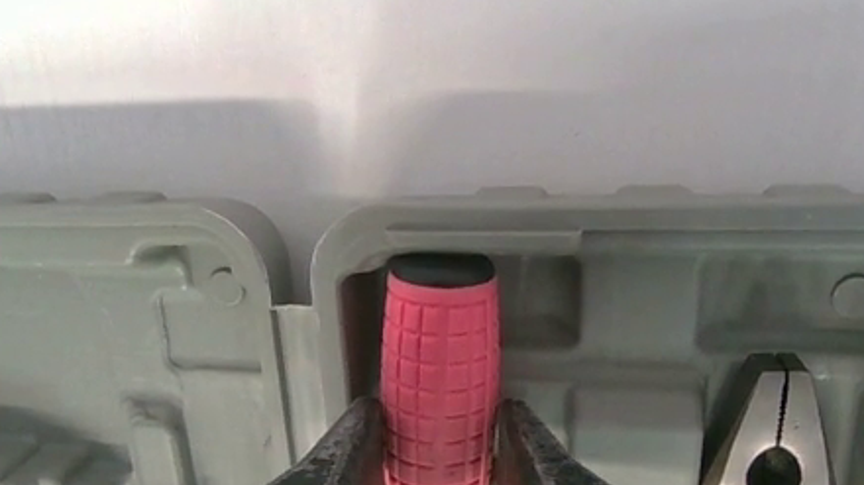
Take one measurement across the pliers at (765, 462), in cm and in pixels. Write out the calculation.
Actual size ≈ 2.1 cm
Edge pixels: (709, 462), (827, 462)
Size in pixels = 827 − 709 = 118 px
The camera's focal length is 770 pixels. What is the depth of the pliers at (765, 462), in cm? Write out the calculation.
Depth = focal length × actual size / size in pixels = 770 × 2.1 / 118 = 13.7 cm
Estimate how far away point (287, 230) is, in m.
0.16
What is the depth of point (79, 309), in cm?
17.3
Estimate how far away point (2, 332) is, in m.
0.18
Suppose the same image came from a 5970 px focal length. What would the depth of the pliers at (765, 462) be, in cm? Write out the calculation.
Depth = focal length × actual size / size in pixels = 5970 × 2.1 / 118 = 106.2 cm
